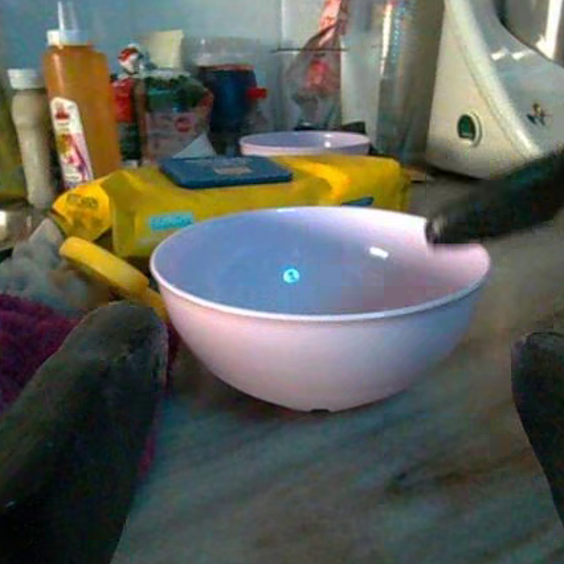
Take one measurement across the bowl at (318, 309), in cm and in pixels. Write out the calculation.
Real size: about 11.2 cm
Edge pixels: (167, 309), (473, 309)
Size in the image = 473 - 167 = 306 px
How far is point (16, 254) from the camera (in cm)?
32.3
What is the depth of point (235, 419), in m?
0.227
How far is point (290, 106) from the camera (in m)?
0.667
